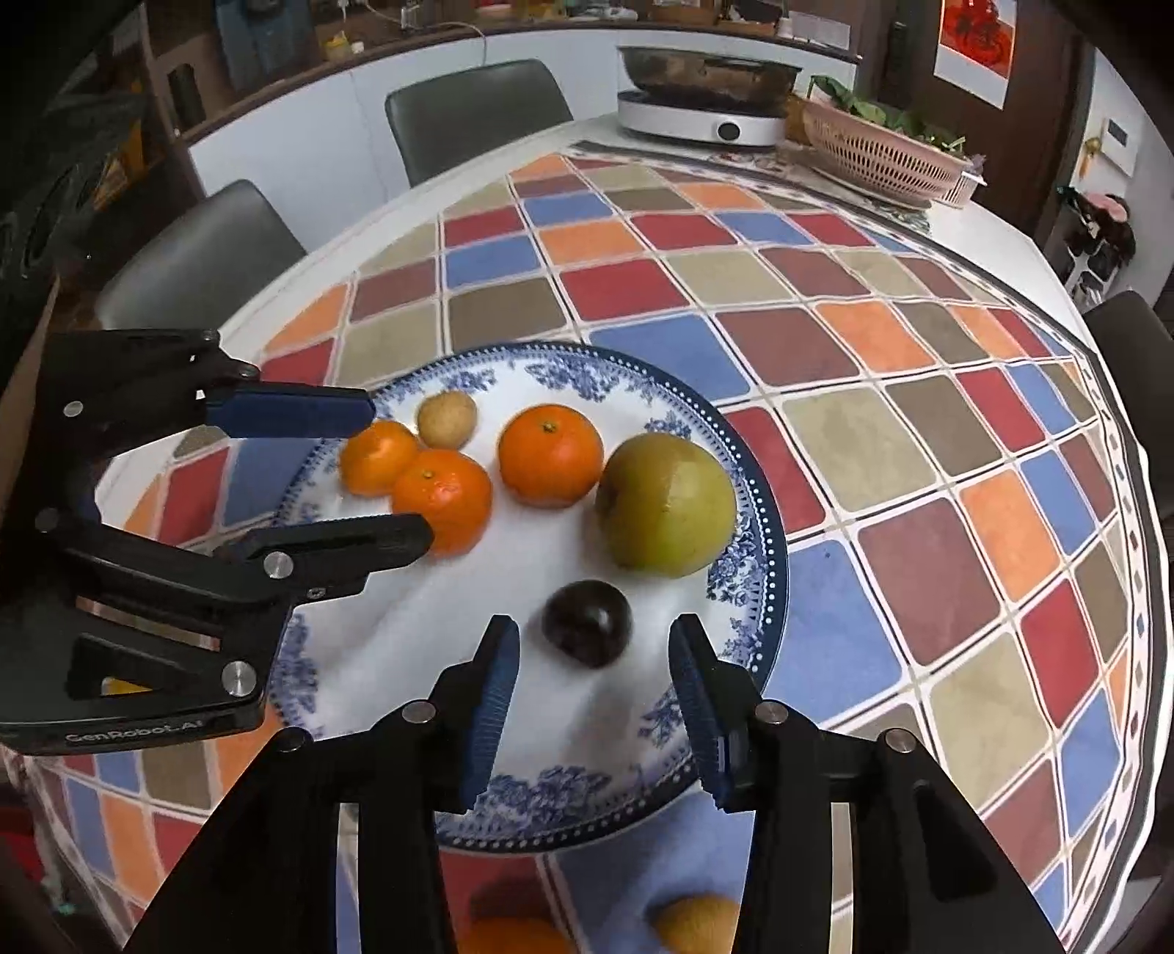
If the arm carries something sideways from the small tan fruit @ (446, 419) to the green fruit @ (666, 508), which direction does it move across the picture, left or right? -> right
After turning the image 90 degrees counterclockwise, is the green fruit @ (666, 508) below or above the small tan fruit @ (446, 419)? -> above
